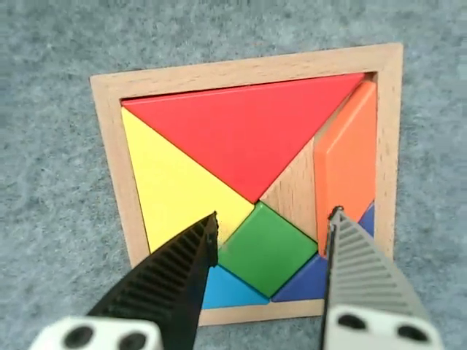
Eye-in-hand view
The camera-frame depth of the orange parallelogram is 5.3 inches.
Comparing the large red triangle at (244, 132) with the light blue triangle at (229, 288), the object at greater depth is the light blue triangle.
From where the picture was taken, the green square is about 5.9 inches away.
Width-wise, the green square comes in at 1.4 inches.
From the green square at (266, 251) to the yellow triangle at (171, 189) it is 2.0 inches.
